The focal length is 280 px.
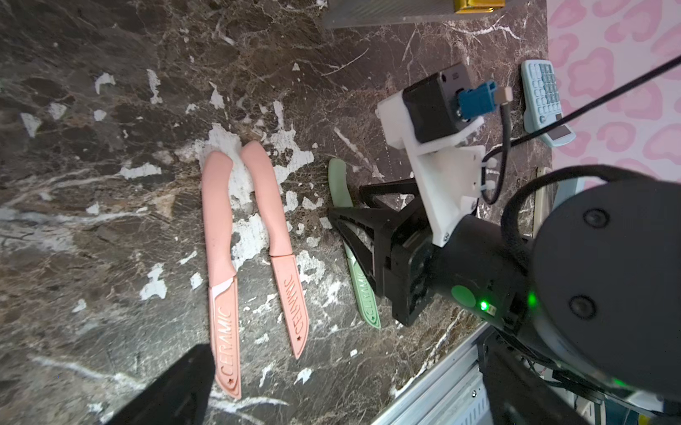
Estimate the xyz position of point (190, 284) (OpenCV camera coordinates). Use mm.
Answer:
(-103, 46, 197)

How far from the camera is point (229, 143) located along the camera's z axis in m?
0.205

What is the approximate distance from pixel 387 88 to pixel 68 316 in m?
0.297

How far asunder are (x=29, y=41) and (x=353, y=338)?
30.0cm

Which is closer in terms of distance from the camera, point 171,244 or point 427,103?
point 427,103

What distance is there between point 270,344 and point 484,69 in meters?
0.434

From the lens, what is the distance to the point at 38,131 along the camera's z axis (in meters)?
0.151

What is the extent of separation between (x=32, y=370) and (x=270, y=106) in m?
0.203

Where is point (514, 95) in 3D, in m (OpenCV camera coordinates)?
(0.294, -0.186, 0.456)

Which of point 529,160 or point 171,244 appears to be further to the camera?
point 529,160

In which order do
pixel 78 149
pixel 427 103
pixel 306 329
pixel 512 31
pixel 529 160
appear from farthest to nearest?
pixel 529 160 → pixel 512 31 → pixel 306 329 → pixel 78 149 → pixel 427 103

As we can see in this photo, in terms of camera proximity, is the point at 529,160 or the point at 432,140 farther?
the point at 529,160

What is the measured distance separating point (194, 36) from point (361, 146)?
0.156m

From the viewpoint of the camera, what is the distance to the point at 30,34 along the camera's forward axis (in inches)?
5.78

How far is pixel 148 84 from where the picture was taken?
176 millimetres

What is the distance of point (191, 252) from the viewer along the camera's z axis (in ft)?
0.644

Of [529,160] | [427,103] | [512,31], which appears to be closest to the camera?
[427,103]

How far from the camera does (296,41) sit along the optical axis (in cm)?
23.0

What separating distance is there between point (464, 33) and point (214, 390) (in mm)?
461

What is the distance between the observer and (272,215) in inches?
8.62

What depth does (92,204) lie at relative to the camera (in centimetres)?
16.6

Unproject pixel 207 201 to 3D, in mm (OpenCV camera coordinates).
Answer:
(-91, -7, 194)

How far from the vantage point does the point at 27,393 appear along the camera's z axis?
0.157 meters
